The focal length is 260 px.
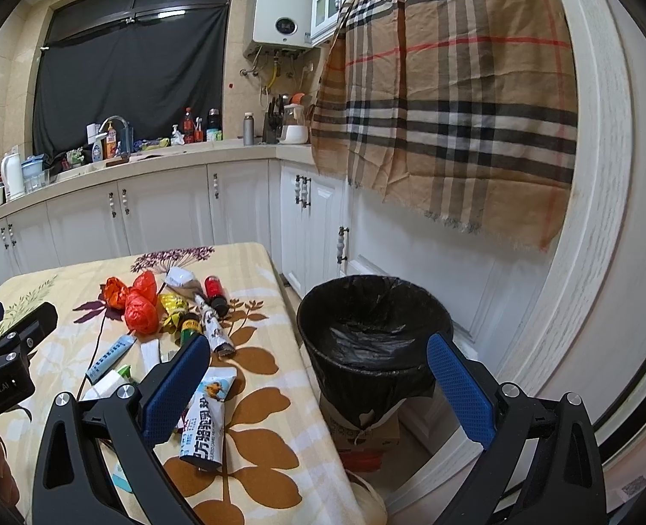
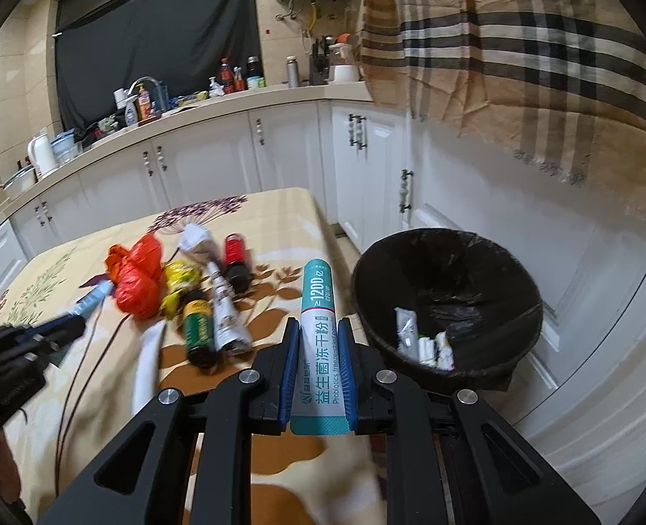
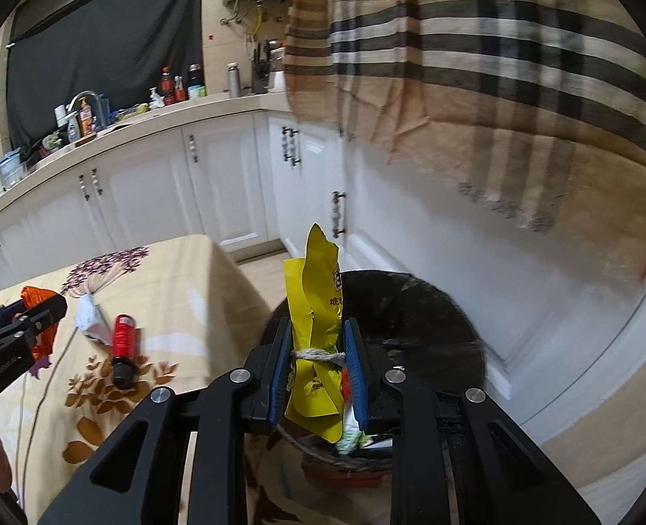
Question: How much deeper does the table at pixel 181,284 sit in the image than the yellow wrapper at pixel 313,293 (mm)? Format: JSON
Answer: {"value_mm": 147}

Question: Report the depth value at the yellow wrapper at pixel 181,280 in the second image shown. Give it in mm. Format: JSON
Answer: {"value_mm": 217}

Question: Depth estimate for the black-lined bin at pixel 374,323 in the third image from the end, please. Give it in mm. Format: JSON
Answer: {"value_mm": 574}

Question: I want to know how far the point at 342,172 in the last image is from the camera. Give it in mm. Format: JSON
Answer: {"value_mm": 555}

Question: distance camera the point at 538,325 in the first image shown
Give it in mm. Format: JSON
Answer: {"value_mm": 247}

